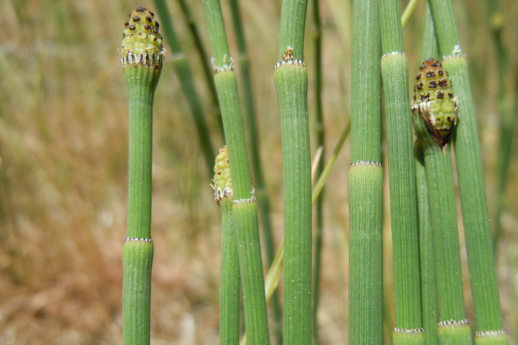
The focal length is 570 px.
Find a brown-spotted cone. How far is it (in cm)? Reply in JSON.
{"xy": [437, 96], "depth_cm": 10.1}
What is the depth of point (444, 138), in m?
0.103
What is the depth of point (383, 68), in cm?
10.1
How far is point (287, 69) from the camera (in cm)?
9.9
